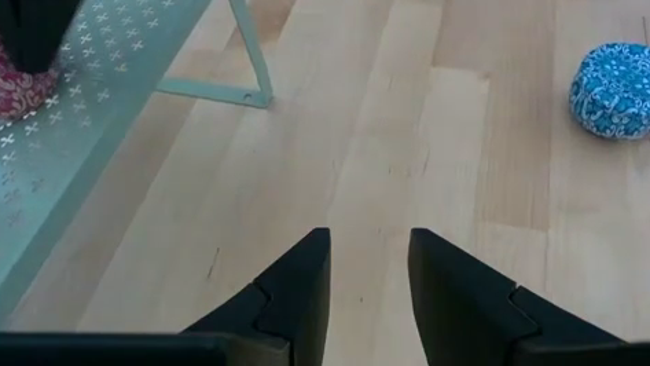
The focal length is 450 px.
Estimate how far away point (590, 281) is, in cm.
26.7
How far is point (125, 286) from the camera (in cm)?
30.3
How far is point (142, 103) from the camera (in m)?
0.211
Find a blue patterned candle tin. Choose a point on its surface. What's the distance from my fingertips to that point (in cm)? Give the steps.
Where the fingertips would meet: pixel (368, 247), depth ≈ 11.0 cm
Blue patterned candle tin: pixel (630, 81), depth ≈ 29.3 cm
Forward = object depth − fingertip depth = 29.3 − 11.0 = 18.3 cm
Right of the fingertips ≈ 19.1 cm
Down from the fingertips ≈ -7.7 cm
Straight-line distance = √(forward² + right² + down²) = √(18.3² + 19.1² + (-7.7)²) = 27.5 cm
